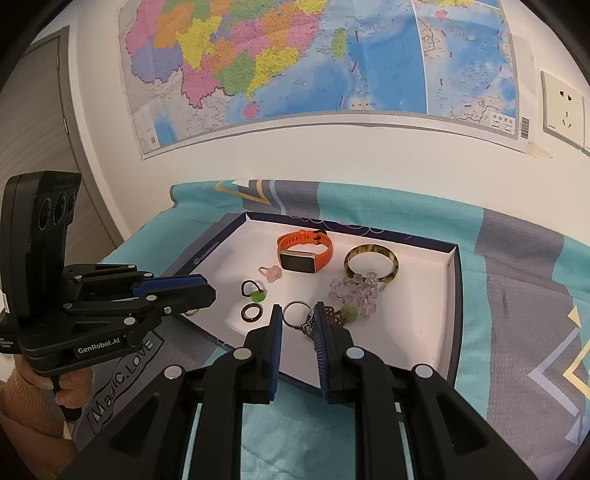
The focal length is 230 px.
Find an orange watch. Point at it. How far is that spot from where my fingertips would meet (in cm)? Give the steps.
Where the fingertips would meet: pixel (298, 317), depth: about 12.9 cm
Orange watch: pixel (306, 262), depth: about 24.6 cm
Forward = object depth - fingertip depth = 24.6 - 12.9 = 11.7 cm
Right of the fingertips: about 1.0 cm
Down from the fingertips: about -2.9 cm
Straight-line distance = sqrt(forward^2 + right^2 + down^2) = sqrt(11.7^2 + 1.0^2 + (-2.9)^2) = 12.1 cm
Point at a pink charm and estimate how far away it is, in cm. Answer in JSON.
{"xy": [273, 274], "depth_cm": 25.1}
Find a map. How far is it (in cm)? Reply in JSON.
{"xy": [224, 79], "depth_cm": 29.7}
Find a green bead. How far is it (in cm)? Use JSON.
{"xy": [259, 295], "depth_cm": 23.1}
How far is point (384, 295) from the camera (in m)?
0.213
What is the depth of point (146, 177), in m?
0.637
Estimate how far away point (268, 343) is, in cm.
8.6
